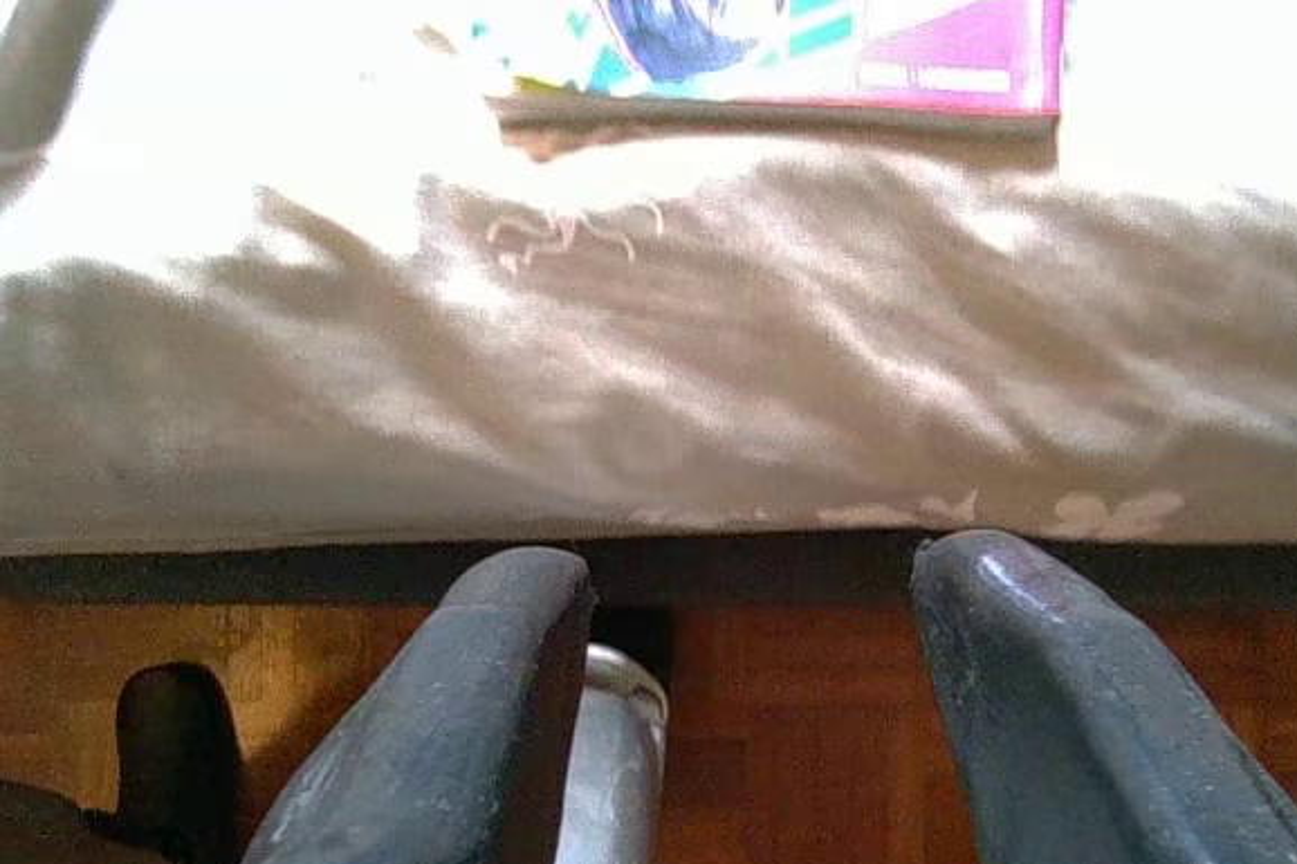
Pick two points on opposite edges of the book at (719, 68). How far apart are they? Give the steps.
Actual size ≈ 14.1 cm
Endpoints: (488, 68), (1060, 68)
Size in pixels = 1060 - 488 = 572 px
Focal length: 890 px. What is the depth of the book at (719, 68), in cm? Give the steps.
Distance from the camera = focal length · actual size / size in pixels = 890 · 14.1 / 572 = 21.9 cm
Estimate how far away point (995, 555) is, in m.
0.089
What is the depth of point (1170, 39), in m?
0.217
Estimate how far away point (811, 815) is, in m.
0.744
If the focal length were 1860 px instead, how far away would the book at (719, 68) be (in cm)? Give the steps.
Distance from the camera = focal length · actual size / size in pixels = 1860 · 14.1 / 572 = 45.8 cm
